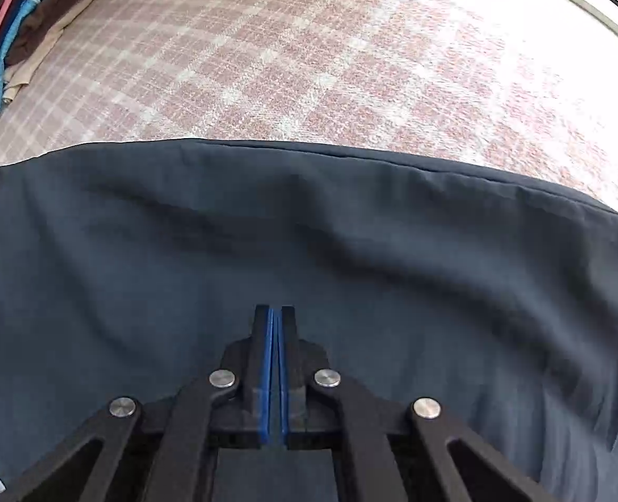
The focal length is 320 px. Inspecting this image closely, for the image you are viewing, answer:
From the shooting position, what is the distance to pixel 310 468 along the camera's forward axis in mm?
123

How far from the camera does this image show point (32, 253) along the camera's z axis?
0.556 ft

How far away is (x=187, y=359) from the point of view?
0.473ft

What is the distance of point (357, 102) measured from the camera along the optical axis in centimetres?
20.0

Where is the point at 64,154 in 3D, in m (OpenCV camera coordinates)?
(-0.184, -0.072, 0.186)

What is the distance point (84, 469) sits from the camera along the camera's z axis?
44mm

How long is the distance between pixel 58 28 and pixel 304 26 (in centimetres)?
37.5

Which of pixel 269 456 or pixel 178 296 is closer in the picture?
pixel 269 456

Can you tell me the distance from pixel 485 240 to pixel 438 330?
49mm

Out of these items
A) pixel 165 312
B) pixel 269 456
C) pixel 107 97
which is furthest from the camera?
pixel 107 97

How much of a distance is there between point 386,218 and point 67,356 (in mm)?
197

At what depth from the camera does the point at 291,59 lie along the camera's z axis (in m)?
0.217

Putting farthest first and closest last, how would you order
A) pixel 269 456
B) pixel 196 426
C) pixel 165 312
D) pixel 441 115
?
pixel 441 115 > pixel 165 312 > pixel 269 456 > pixel 196 426

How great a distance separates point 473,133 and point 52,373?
31.1 cm

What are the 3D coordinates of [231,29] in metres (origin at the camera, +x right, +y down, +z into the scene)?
(-0.066, -0.202, 0.238)

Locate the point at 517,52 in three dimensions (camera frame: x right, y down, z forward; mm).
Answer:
(186, -163, 194)

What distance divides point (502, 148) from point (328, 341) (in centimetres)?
16.4

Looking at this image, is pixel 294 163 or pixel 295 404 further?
pixel 294 163

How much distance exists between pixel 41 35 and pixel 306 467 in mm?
544

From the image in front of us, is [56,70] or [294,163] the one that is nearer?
[294,163]

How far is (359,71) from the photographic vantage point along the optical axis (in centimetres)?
20.6

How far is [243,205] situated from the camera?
0.160 meters

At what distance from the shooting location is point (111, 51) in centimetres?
26.8
